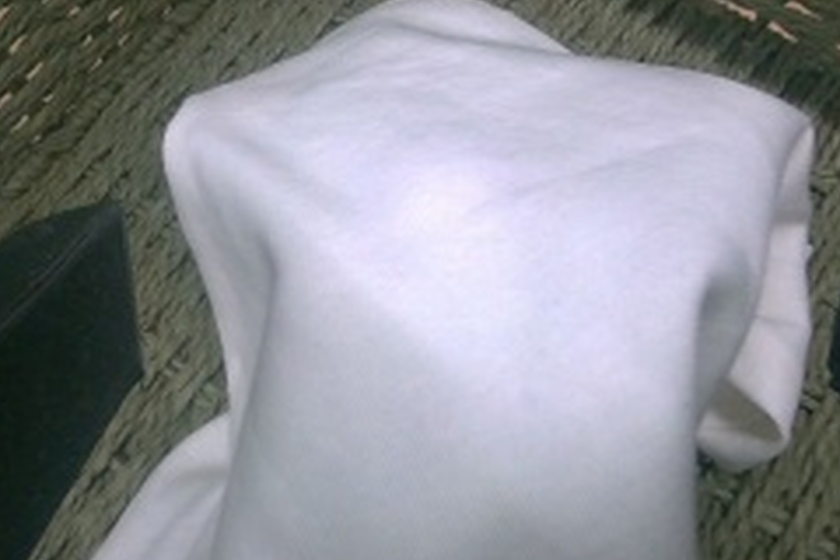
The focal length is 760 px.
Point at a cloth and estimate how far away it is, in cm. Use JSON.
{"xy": [481, 320], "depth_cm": 10.2}
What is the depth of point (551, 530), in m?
0.09
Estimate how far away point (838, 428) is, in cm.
16.8
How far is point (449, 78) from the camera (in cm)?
14.2
